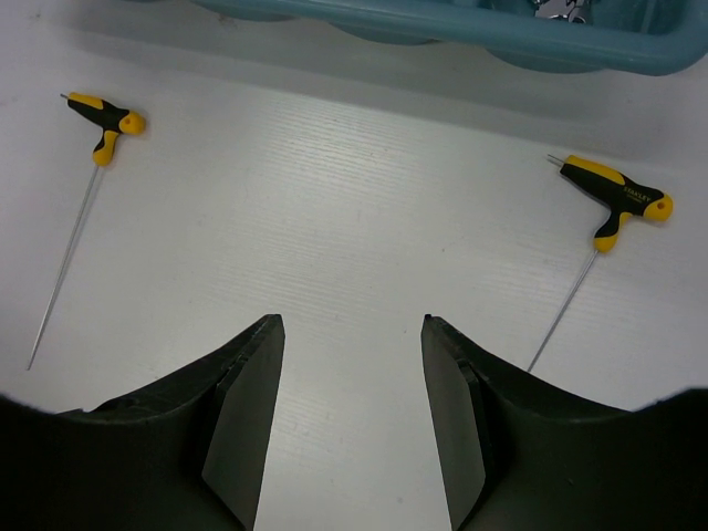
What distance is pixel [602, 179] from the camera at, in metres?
I'd say 0.301 metres.

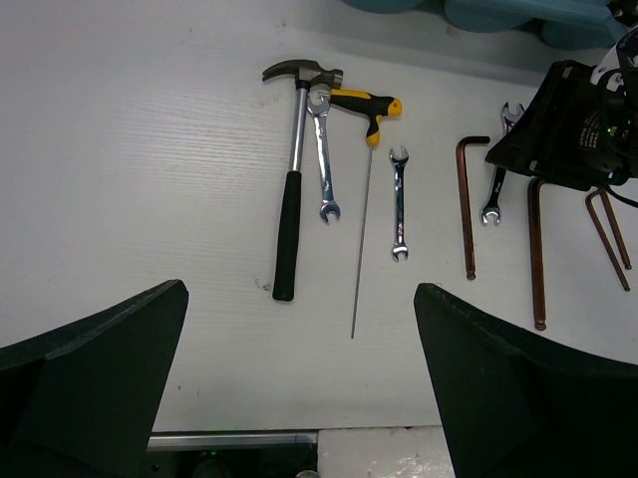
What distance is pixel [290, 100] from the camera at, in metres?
I'd say 0.398 metres.

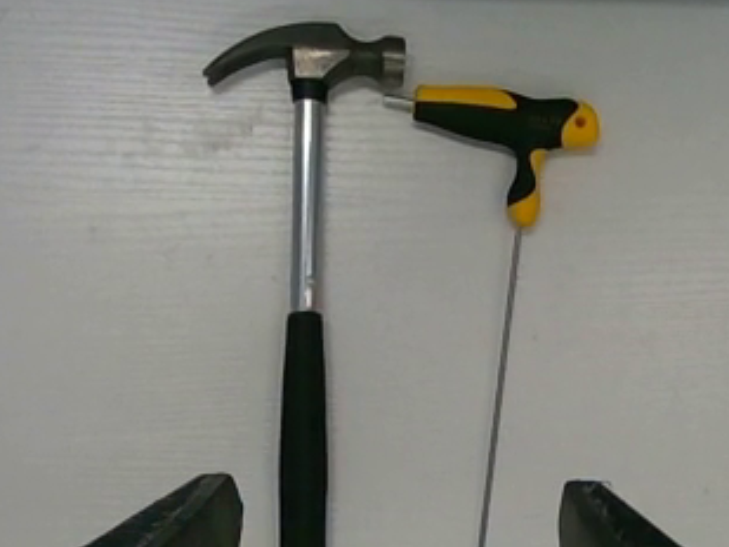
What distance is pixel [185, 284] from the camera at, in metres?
I'd say 0.387 metres.

